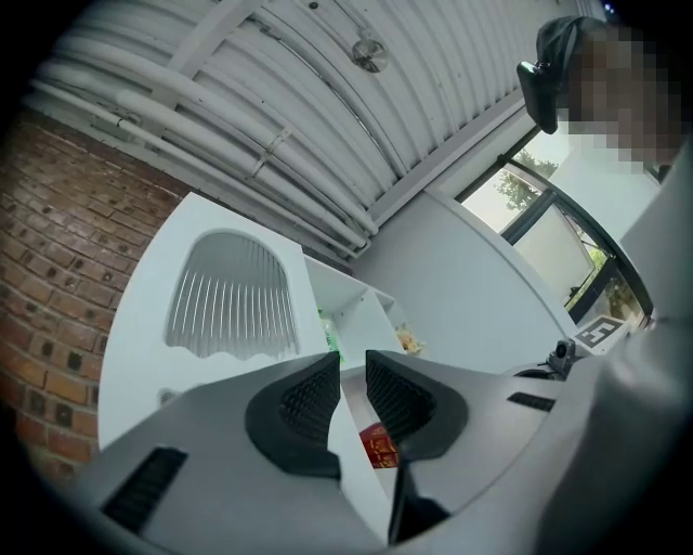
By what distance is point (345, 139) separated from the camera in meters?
1.063

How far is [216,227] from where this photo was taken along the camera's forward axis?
0.251 meters

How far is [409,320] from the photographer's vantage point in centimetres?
113.3

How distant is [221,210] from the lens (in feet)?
0.927

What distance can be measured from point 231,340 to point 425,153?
1.929 meters

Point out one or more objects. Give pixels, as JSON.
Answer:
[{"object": "white door", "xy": [135, 335]}, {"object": "brick wall", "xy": [42, 260]}, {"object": "red book", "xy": [376, 447]}, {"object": "green bottle", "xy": [327, 333]}]

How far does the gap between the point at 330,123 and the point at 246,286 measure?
1.313m

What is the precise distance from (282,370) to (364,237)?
1.381 meters

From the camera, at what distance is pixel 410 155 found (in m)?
1.308

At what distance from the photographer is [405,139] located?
117.4 cm

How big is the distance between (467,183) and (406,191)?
711 millimetres

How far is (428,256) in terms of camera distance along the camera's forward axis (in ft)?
3.938

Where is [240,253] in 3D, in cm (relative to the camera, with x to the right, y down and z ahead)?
(-19.9, -3.8, 27.4)

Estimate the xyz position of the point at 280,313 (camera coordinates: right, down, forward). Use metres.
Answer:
(-0.113, 0.069, 0.263)

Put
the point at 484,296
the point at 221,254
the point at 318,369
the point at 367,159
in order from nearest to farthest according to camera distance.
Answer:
1. the point at 318,369
2. the point at 221,254
3. the point at 484,296
4. the point at 367,159

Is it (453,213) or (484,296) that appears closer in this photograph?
(484,296)

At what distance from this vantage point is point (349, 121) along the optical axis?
97.6 centimetres

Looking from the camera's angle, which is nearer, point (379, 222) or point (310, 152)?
point (310, 152)
